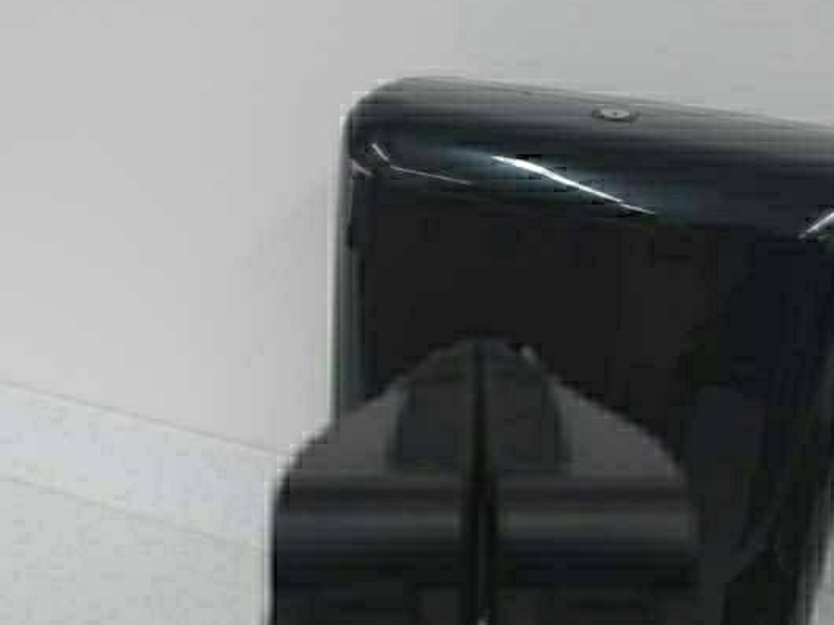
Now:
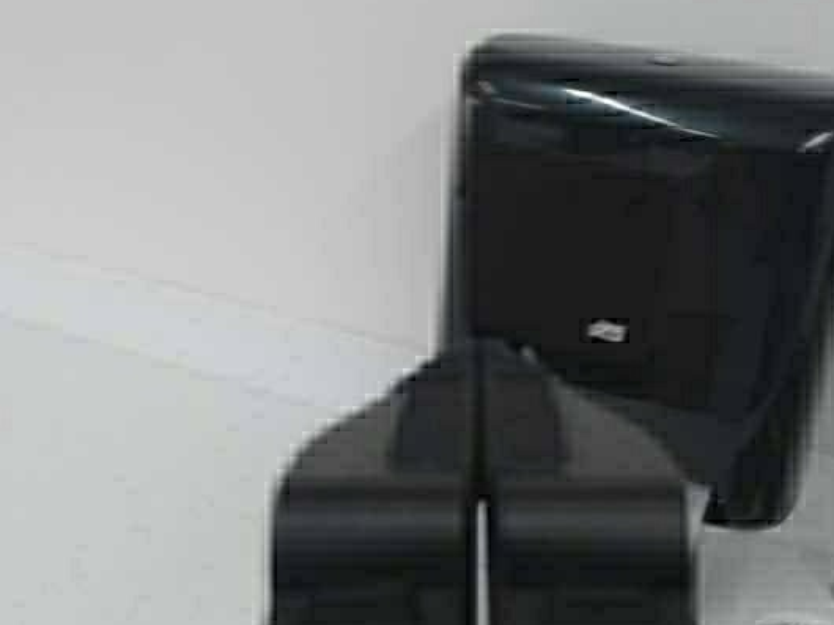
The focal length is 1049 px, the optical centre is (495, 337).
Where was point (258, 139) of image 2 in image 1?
[112, 209]
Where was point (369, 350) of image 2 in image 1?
[258, 465]
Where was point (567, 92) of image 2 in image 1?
[484, 158]
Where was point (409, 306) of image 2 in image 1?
[305, 413]
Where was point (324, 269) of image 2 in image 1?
[200, 368]
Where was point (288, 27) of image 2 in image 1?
[141, 71]
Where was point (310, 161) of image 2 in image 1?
[176, 236]
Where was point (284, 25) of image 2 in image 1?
[135, 69]
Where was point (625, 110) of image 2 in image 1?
[565, 184]
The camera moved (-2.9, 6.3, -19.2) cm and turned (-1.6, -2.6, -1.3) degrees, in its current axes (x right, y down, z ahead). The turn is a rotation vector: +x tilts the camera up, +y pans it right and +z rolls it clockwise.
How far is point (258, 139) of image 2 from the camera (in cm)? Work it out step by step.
In image 1: (112, 209)
Lens distortion: small
With the camera's turn undone = (112, 209) rotated by (1.6, 2.6, 1.3) degrees = (167, 173)
Parallax in x = 167 - 258 = -91 px
Pixels from centre = 167 - 495 = -328 px
Depth = (focal length * move right - pixels from centre * move ahead) / parallax = (1049 * (-2.9) - (-328) * (-19.2)) / (-91) = (-3042.1 - 6297.6) / (-91) = -9339.7 / (-91) = 102.6 cm
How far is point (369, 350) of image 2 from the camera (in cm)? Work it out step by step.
In image 1: (258, 465)
Lens distortion: small
With the camera's turn undone = (258, 465) rotated by (1.6, 2.6, 1.3) degrees = (306, 430)
Parallax in y = 430 - 350 = 80 px
Pixels from centre = 430 - 337 = 93 px
Depth = (focal length * move down - pixels from centre * move ahead) / parallax = (1049 * 6.3 - 93 * (-19.2)) / 80 = (6608.7 - (-1785.6)) / 80 = 8394.3 / 80 = 104.9 cm
